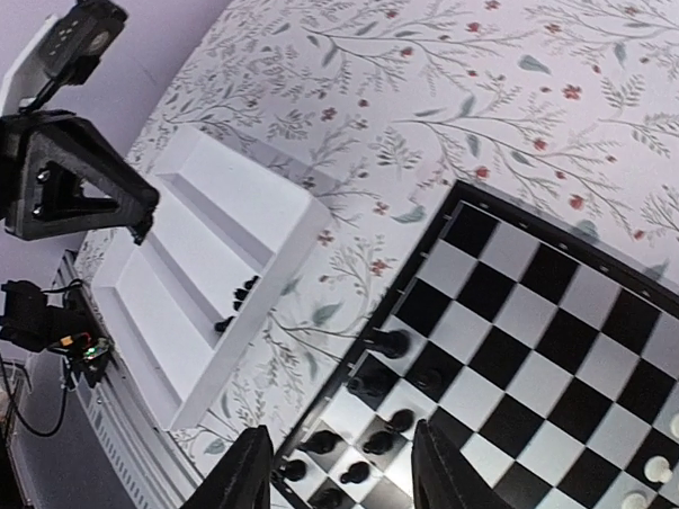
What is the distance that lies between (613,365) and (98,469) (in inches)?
23.30

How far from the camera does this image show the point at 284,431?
298 millimetres

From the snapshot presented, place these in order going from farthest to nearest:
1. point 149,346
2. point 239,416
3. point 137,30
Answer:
1. point 137,30
2. point 149,346
3. point 239,416

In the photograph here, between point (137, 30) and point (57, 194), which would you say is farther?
point (137, 30)

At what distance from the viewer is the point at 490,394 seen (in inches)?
8.61

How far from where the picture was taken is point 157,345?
0.402 metres

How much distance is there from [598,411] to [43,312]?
0.609 m

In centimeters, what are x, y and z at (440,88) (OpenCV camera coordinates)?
(9.3, -15.1, 32.0)

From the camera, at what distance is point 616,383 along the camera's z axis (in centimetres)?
18.2

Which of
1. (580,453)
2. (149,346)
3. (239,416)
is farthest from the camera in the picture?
(149,346)

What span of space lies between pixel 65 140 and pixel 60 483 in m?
0.625

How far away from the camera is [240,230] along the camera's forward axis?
0.384 meters

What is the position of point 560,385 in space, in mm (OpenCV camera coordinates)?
(134, 80, 199)

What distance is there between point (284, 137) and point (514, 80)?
239 mm

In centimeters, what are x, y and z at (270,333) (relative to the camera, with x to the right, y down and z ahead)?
(-6.1, 7.0, 33.3)

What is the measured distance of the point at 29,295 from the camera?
1.325ft

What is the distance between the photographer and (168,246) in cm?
44.0

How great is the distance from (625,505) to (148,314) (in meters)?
0.494

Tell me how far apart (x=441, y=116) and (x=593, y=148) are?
0.433 feet

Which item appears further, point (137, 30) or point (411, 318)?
point (137, 30)

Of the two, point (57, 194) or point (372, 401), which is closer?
point (57, 194)

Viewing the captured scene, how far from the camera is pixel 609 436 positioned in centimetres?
17.3

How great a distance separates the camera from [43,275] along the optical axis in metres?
0.603
